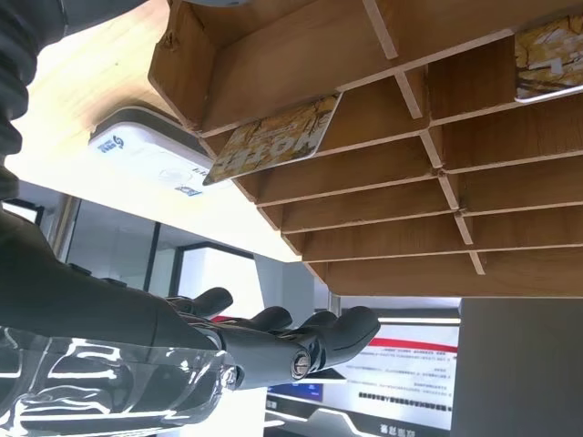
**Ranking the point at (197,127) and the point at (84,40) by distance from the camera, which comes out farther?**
The point at (84,40).

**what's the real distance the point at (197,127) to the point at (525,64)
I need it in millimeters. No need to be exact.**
136 millimeters.

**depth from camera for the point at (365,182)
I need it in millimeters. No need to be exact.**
182 millimeters.

